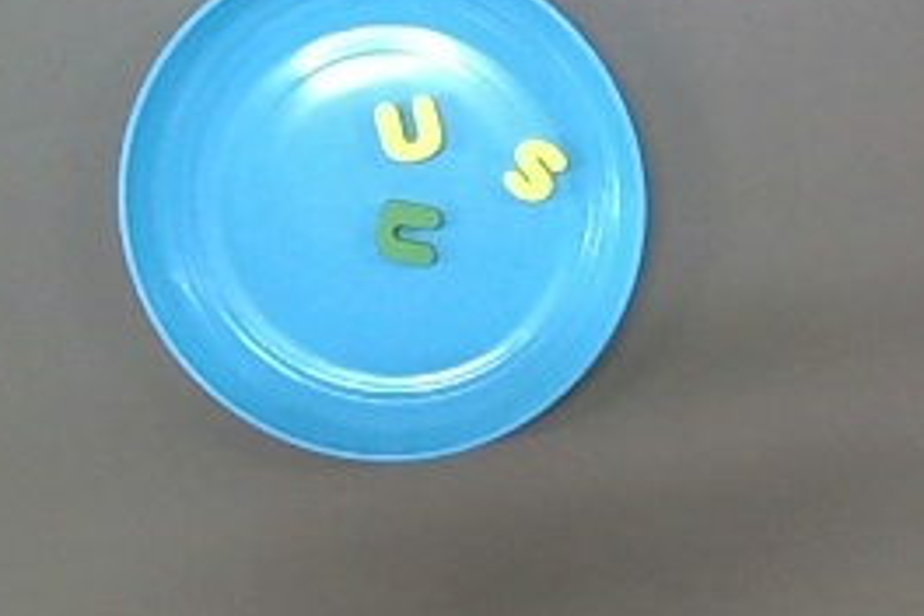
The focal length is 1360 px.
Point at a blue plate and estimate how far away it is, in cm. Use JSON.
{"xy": [260, 327], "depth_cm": 53.1}
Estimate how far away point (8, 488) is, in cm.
54.6
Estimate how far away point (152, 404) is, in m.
0.54
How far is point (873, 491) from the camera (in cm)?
56.3
